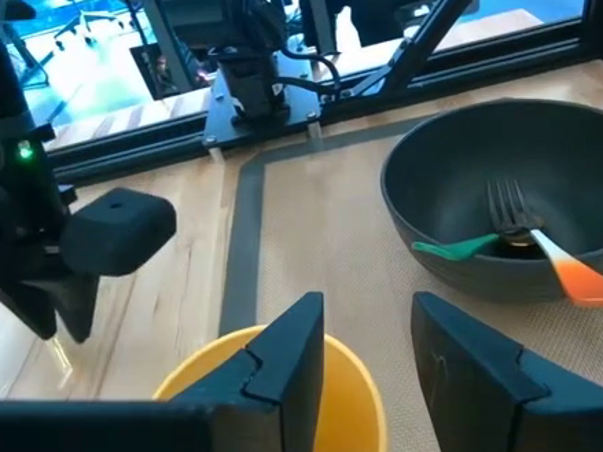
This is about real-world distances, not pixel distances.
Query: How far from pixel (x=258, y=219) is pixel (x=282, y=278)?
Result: 3.1 inches.
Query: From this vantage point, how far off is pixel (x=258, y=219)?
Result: 15.4 inches.
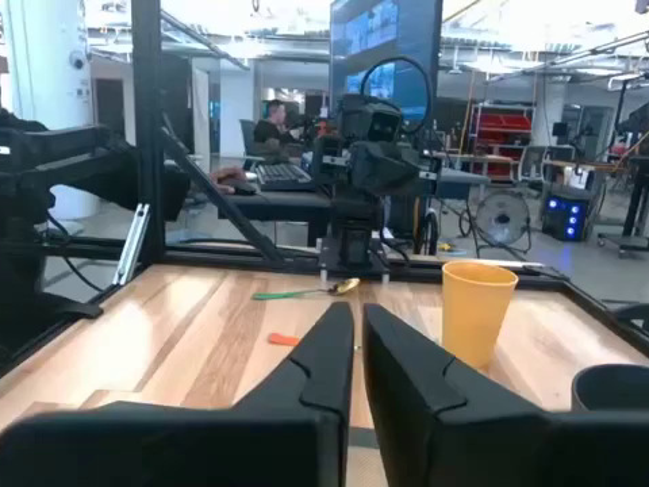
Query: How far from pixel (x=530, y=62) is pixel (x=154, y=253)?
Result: 224.0 inches.
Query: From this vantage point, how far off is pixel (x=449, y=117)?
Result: 212.0 inches.
